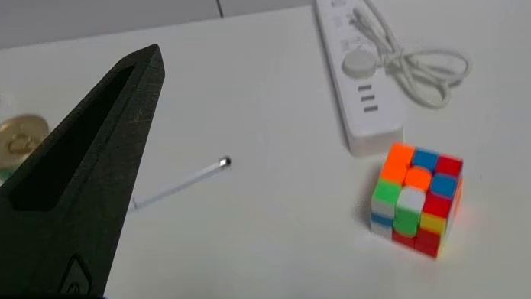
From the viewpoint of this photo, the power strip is 48.5 cm away.
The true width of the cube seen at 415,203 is 6.1 cm.
